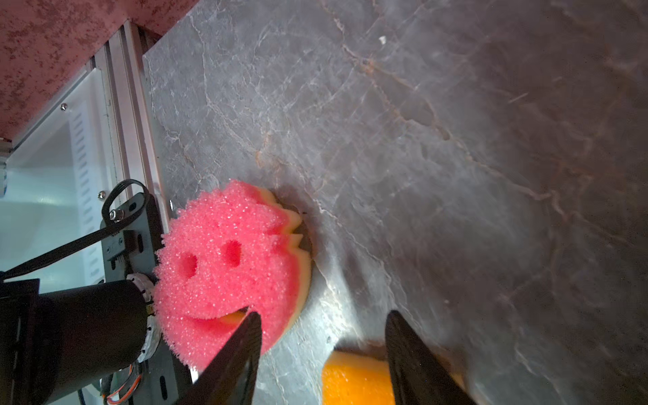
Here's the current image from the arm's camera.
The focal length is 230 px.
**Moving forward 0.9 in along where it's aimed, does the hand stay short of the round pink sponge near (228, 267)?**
Yep.

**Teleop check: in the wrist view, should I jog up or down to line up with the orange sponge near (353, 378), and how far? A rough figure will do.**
Down 2 in.

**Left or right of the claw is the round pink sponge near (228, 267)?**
Left.

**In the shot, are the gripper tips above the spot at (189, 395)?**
Yep.

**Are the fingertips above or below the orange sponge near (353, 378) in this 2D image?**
Above.

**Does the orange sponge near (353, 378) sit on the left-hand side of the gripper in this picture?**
Nope.

